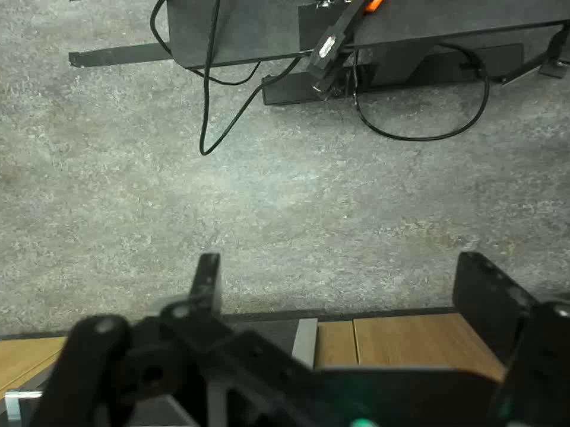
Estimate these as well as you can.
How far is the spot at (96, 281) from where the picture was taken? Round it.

That's 1.3 m.

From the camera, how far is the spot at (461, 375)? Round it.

0.1 m.

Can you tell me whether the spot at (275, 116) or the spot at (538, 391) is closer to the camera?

The nearer one is the spot at (538, 391).

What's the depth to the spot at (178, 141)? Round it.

Roughly 1.3 m.

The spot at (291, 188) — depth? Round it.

Its depth is about 1.2 m.

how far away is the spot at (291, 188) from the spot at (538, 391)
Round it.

About 1.2 m, straight-line.

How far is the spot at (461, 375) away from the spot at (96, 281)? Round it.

Approximately 1.4 m.

